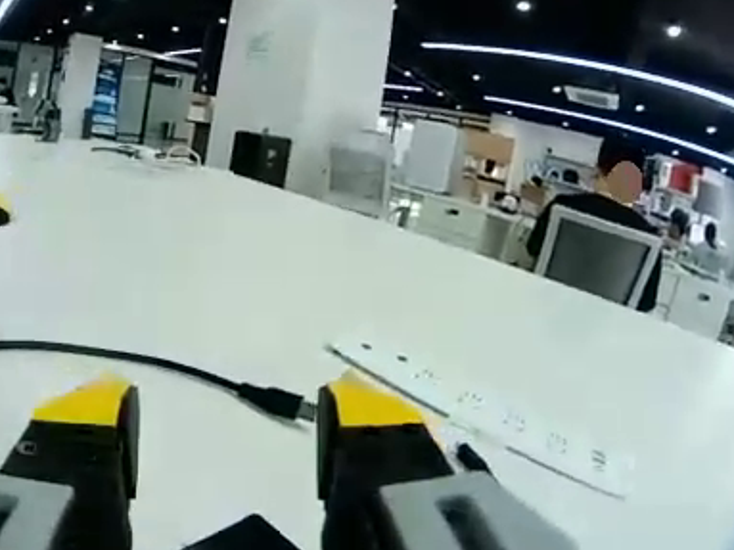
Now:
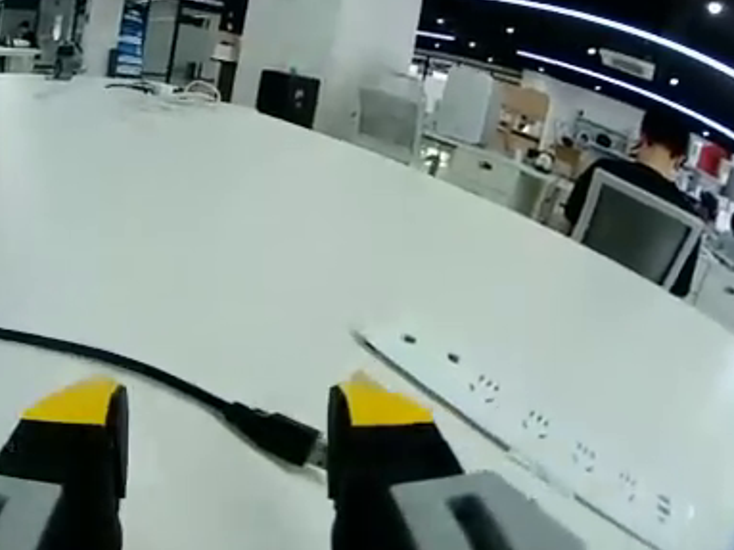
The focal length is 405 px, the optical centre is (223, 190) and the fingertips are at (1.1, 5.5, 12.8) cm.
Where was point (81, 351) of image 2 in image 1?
[102, 353]
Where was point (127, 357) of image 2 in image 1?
[142, 355]
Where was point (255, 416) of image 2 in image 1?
[257, 388]
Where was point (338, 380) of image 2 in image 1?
[326, 381]
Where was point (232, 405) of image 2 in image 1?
[239, 385]
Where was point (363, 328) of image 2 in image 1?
[334, 340]
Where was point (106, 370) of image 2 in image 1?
[121, 367]
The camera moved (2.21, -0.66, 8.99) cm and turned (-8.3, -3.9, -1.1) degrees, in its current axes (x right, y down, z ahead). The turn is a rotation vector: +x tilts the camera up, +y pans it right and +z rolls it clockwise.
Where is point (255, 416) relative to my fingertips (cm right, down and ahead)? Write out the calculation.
Same point in image 1: (257, 388)
Lens distortion: significant, but it mostly cancels in the depth
Without the rotation = (257, 388) rotated by (8.3, 3.9, 1.1) degrees = (279, 322)
Parallax in y = 322 - 416 = -94 px
Pixels from centre = 322 - 190 = 132 px
Depth = (focal length · move down - pixels from centre · move ahead) / parallax = (405 · (-0.66) - 132 · 8.99) / (-94) = (-267.3 - 1186.68) / (-94) = -1453.98 / (-94) = 15.5 cm
Right of the camera ≈ 1.4 cm
Down from the camera ≈ 9.8 cm
From the fingertips = (right, down, depth) - fingertips = (1.4, 9.8, 15.5) - (1.1, 5.5, 12.8) = (0.3, 4.3, 2.7) cm
Between the fingers? no
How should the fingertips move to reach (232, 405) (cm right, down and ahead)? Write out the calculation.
Same point in image 1: (239, 385)
Lens distortion: significant, but it mostly cancels in the depth
Without the rotation = (239, 385) rotated by (8.3, 3.9, 1.1) degrees = (262, 318)
Parallax in y = 318 - 405 = -87 px
Pixels from centre = 318 - 190 = 128 px
Depth = (focal length · move down - pixels from centre · move ahead) / parallax = (405 · (-0.66) - 128 · 8.99) / (-87) = (-267.3 - 1150.72) / (-87) = -1418.02 / (-87) = 16.3 cm
Right of the camera ≈ 0.4 cm
Down from the camera ≈ 9.6 cm
From the fingertips = (right, down, depth) - fingertips = (0.4, 9.6, 16.3) - (1.1, 5.5, 12.8) = (-0.7, 4.1, 3.5) cm
Between the fingers? no
